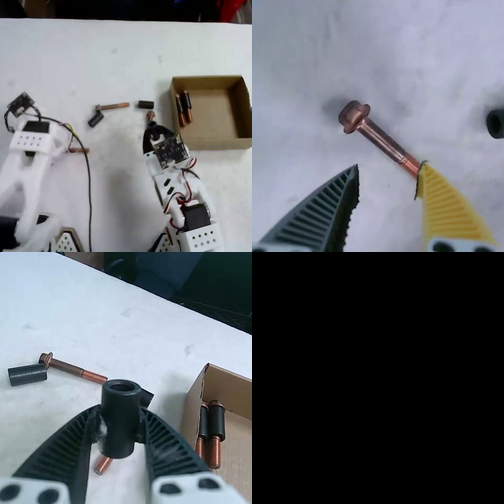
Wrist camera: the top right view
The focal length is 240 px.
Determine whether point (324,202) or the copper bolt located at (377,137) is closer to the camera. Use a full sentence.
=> Of the two, point (324,202) and the copper bolt located at (377,137), the one nearest the camera is point (324,202).
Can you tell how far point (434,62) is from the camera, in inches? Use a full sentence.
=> Point (434,62) lies at roughly 6.0 in from the camera.
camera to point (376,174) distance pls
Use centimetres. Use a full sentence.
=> Point (376,174) lies at roughly 16.7 cm from the camera.
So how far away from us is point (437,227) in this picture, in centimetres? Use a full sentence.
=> From where the picture was taken, point (437,227) is about 8.6 cm away.
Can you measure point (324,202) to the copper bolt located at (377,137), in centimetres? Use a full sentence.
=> The copper bolt located at (377,137) lies at a distance from point (324,202) of about 6.1 cm.
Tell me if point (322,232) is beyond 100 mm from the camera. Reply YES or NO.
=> NO
